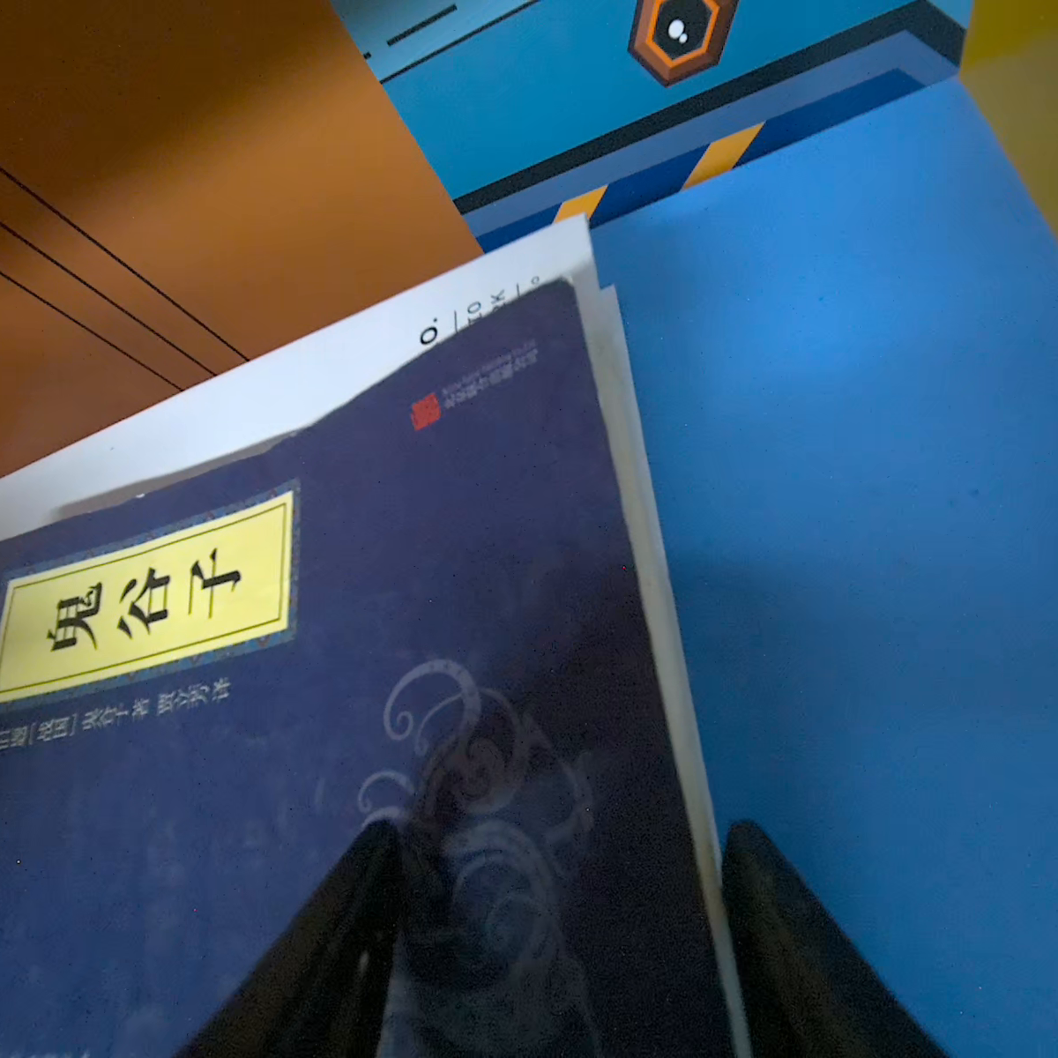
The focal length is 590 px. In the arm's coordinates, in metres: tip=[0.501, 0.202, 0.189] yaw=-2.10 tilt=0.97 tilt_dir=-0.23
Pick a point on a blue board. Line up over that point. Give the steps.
Blue board: pixel (1017, 721)
Going straight down, the gripper lands at: (553, 853)
Error right in the picture ≈ 0.074 m
Error up in the picture ≈ 0.019 m
Picture right, in the arm's axes = (cos(yaw), sin(yaw)) = (cos(-2.10), sin(-2.10)) = (-0.505, -0.863)
Picture up, in the arm's axes = (-sin(yaw), cos(yaw)) = (0.863, -0.505)
Move = error right × picture right + error up × picture up = 0.074 × (-0.505, -0.863) + 0.019 × (0.863, -0.505) = (-0.021, -0.073) m
Target = tip + move = (0.501, 0.202) + (-0.021, -0.073) = (0.480, 0.129) m
Length of the move = √((-0.021)² + (-0.073)²) = 0.076 m
Lined up already (within 0.02 m)? 0.076 ≥ 0.02, so no
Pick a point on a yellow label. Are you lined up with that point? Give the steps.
Yellow label: pixel (189, 592)
Going straight down, the gripper lands at: (553, 853)
Error right in the picture ≈ -0.084 m
Error up in the picture ≈ 0.049 m
Picture right, in the arm's axes = (cos(yaw), sin(yaw)) = (cos(-2.10), sin(-2.10)) = (-0.505, -0.863)
Picture up, in the arm's axes = (-sin(yaw), cos(yaw)) = (0.863, -0.505)
Move = error right × picture right + error up × picture up = -0.084 × (-0.505, -0.863) + 0.049 × (0.863, -0.505) = (0.085, 0.048) m
Target = tip + move = (0.501, 0.202) + (0.085, 0.048) = (0.586, 0.250) m
Length of the move = √(0.085² + 0.048²) = 0.098 m
Lined up (within 0.02 m)? 0.098 ≥ 0.02, so no
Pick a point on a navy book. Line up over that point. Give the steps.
Navy book: pixel (336, 637)
Going straight down, the gripper lands at: (553, 853)
Error right in the picture ≈ -0.041 m
Error up in the picture ≈ 0.035 m
Picture right, in the arm's axes = (cos(yaw), sin(yaw)) = (cos(-2.10), sin(-2.10)) = (-0.505, -0.863)
Picture up, in the arm's axes = (-sin(yaw), cos(yaw)) = (0.863, -0.505)
Move = error right × picture right + error up × picture up = -0.041 × (-0.505, -0.863) + 0.035 × (0.863, -0.505) = (0.051, 0.018) m
Target = tip + move = (0.501, 0.202) + (0.051, 0.018) = (0.552, 0.220) m
Length of the move = √(0.051² + 0.018²) = 0.054 m
Lined up already (within 0.02 m)? 0.054 ≥ 0.02, so no
